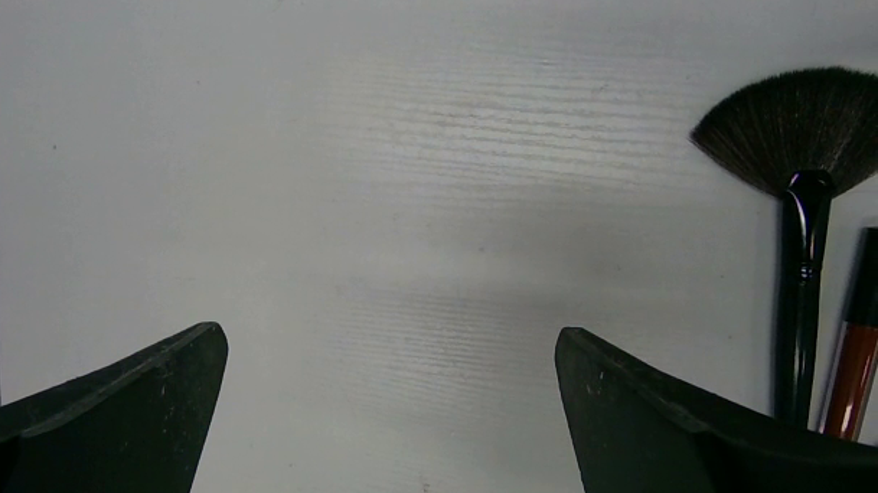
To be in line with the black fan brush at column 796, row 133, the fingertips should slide 15.4 cm right.
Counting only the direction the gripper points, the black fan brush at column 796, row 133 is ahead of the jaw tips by 9.7 cm.
